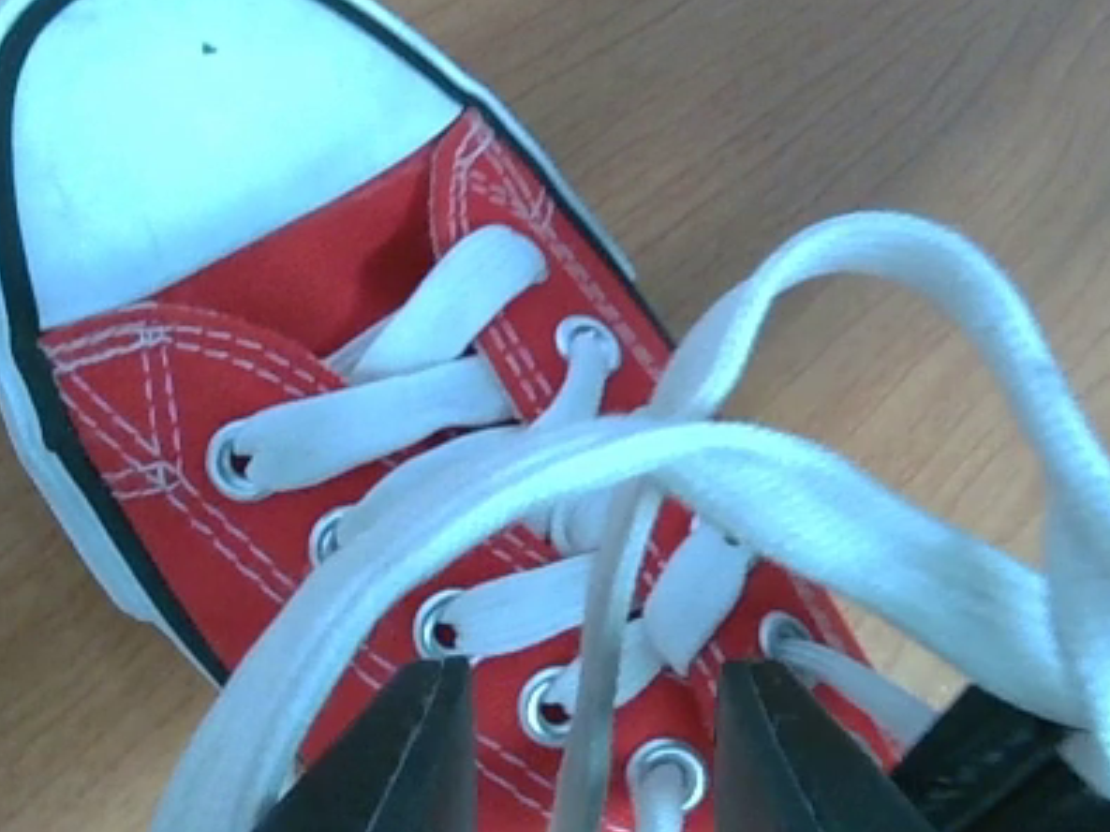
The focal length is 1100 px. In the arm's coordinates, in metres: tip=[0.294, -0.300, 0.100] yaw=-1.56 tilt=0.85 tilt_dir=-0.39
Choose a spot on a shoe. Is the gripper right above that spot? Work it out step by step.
Shoe: pixel (349, 403)
Where the gripper would land: (466, 721)
Gap right in the image: about -0.017 m
Gap up in the image: about 0.036 m
Image right, in the arm's axes = (cos(yaw), sin(yaw)) = (cos(-1.56), sin(-1.56)) = (0.011, -1.000)
Image up, in the arm's axes = (-sin(yaw), cos(yaw)) = (1.000, 0.011)
Move = gap right * image right + gap up * image up = -0.017 * (0.011, -1.000) + 0.036 * (1.000, 0.011) = (0.036, 0.017) m
New position = tip + move = (0.294, -0.300) + (0.036, 0.017) = (0.330, -0.283) m
Length of the move = sqrt(0.036^2 + 0.017^2) = 0.040 m
Lined up (within 0.02 m)? 0.040 >= 0.02, so no
